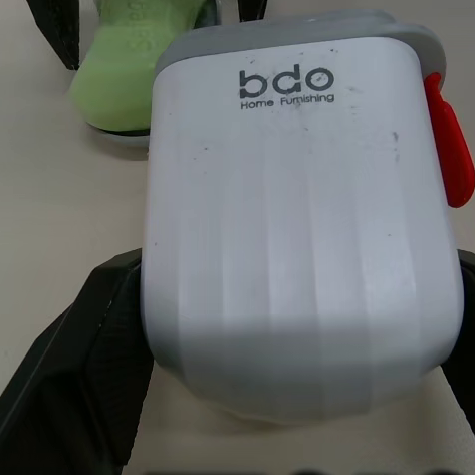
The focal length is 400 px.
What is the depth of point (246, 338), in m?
0.065
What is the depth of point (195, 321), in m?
0.066
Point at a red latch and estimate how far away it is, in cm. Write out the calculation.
Position in the image: (452, 144)
Endpoints: (437, 73), (465, 203)
Apparent size = √((465 − 437)² + (203 − 73)²) = 133 px
True size ≈ 3.2 cm
Distance from the camera = focal length × true size / apparent size = 400 × 3.2 / 133 = 9.6 cm
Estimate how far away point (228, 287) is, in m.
0.067
